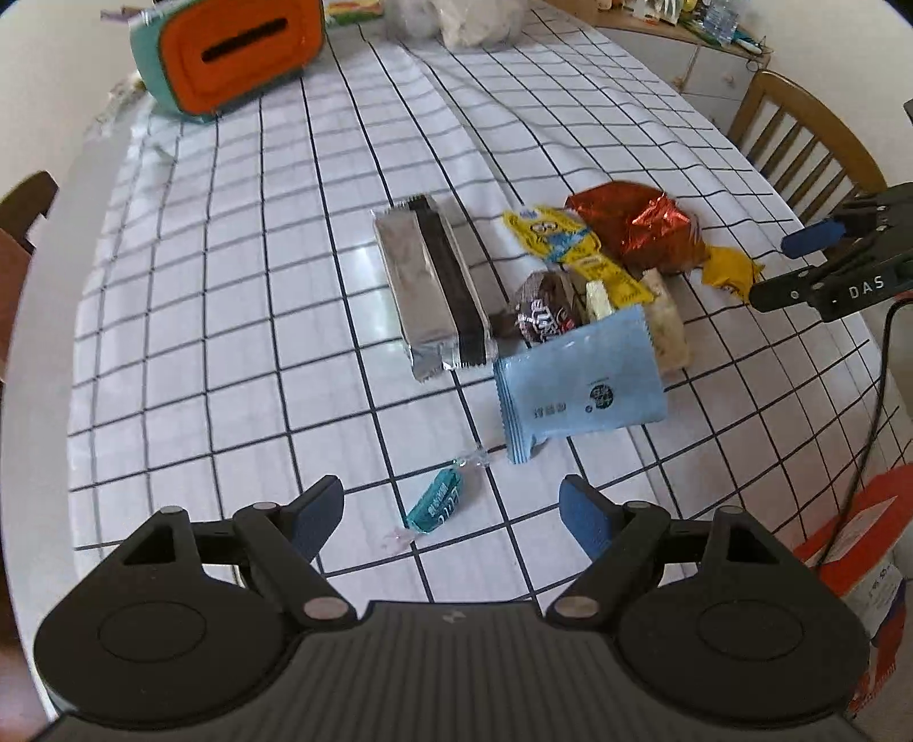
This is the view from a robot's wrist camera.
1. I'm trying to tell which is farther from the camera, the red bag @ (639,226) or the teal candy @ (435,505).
the red bag
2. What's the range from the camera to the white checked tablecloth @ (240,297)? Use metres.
approx. 0.247 m
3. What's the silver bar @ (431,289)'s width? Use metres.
approx. 0.044 m
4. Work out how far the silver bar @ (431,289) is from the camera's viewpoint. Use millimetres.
approx. 229 mm
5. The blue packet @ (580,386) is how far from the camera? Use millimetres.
approx. 198 mm
